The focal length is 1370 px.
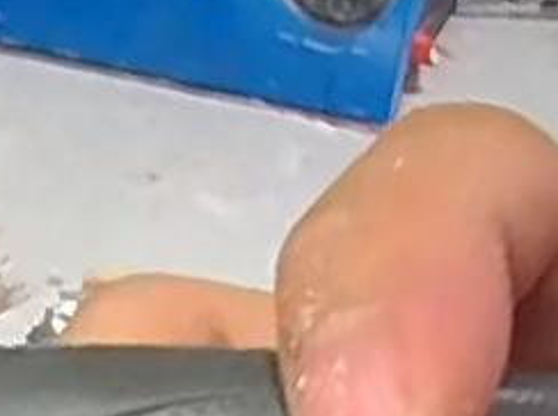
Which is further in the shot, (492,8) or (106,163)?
(492,8)

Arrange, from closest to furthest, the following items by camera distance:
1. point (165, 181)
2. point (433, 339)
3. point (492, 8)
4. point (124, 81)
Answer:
1. point (433, 339)
2. point (165, 181)
3. point (124, 81)
4. point (492, 8)

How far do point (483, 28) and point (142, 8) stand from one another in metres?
0.162

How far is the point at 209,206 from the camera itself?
480 millimetres

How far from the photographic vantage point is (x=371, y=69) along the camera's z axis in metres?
0.524

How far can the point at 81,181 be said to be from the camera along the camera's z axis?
1.596 feet

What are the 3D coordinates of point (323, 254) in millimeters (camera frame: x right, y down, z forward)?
(3, 4, 104)

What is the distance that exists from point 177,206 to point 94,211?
1.13 inches

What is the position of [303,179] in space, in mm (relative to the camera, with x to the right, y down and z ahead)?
(9, -10, 495)

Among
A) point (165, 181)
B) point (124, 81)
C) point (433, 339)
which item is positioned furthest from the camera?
point (124, 81)

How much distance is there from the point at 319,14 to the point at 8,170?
0.130 metres

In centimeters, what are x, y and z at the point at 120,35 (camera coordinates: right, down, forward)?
(-6.3, -6.9, 54.8)

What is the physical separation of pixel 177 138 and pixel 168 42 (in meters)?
0.052

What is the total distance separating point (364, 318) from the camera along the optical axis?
10.0cm

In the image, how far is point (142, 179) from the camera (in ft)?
1.609

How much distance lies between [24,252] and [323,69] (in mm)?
141

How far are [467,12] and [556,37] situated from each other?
43 mm

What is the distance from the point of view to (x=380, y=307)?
0.100 metres

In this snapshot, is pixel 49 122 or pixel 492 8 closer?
pixel 49 122

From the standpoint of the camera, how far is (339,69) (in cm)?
52.3

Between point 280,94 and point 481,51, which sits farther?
point 481,51

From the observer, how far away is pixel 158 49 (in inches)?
21.44

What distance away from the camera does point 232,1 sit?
533mm
